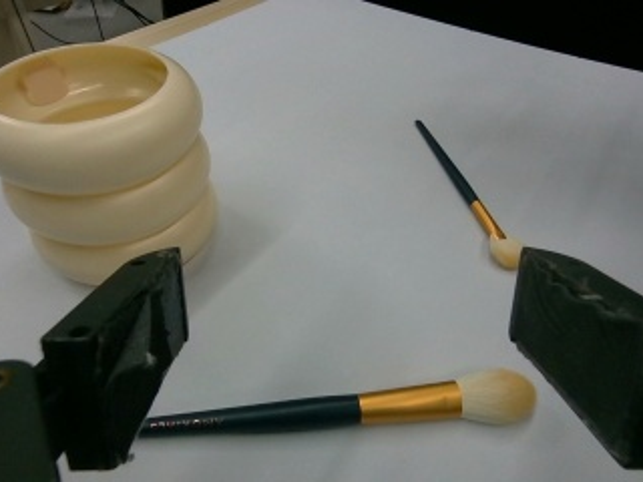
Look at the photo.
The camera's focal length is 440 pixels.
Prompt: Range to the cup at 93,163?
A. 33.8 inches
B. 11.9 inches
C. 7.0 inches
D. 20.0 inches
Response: C

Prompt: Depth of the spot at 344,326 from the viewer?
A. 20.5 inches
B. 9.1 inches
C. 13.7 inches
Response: B

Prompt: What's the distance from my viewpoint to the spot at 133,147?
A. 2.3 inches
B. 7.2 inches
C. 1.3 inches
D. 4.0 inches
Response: B

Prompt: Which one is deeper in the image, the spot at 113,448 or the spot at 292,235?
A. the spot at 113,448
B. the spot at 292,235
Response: B

